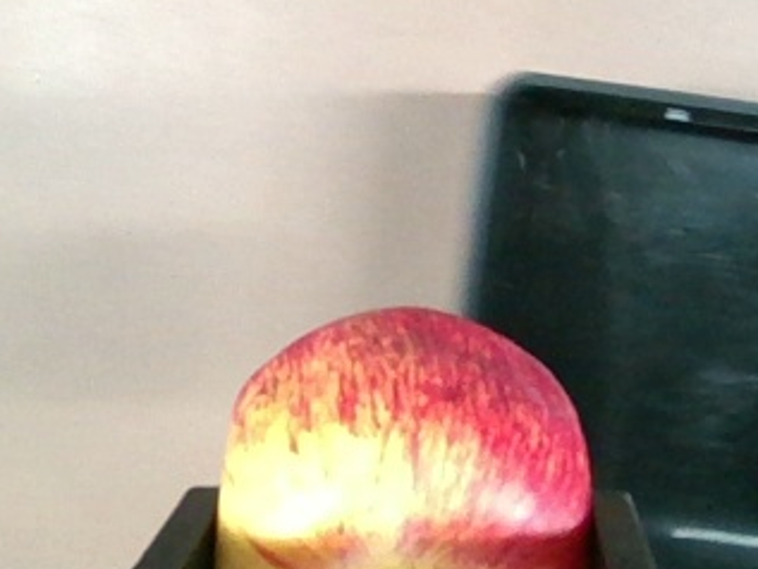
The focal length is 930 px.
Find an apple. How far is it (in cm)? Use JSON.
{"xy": [400, 567], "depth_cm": 13.3}
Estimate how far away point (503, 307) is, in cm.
39.4
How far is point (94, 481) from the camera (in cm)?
41.6
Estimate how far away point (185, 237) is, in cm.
39.5
